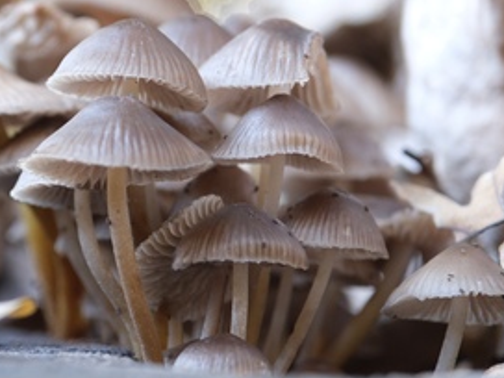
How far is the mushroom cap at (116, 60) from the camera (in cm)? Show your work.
Edges: (48, 78), (207, 103)
True size ≈ 2.9 cm
Size in the image = √((207 − 48)² + (103 − 78)²) = 161 px
Focal length ≈ 2830 px
Distance from the camera = focal length × true size ÷ size in the image = 2830 × 2.9 ÷ 161 = 51.0 cm
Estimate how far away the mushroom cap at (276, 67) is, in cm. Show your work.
Edges: (198, 68), (328, 67)
True size ≈ 2.3 cm
Size in the image = √((328 − 198)² + (68 − 67)²) = 130 px
Distance from the camera = focal length × true size ÷ size in the image = 2830 × 2.3 ÷ 130 = 50.1 cm
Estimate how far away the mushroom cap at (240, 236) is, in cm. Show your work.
Edges: (174, 254), (306, 253)
True size ≈ 2.4 cm
Size in the image = √((306 − 174)² + (254 − 253)²) = 132 px
Distance from the camera = focal length × true size ÷ size in the image = 2830 × 2.4 ÷ 132 = 51.5 cm
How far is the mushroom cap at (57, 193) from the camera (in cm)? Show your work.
Edges: (13, 185), (106, 208)
True size ≈ 1.8 cm
Size in the image = √((106 − 13)² + (208 − 185)²) = 96 px
Distance from the camera = focal length × true size ÷ size in the image = 2830 × 1.8 ÷ 96 = 53.1 cm
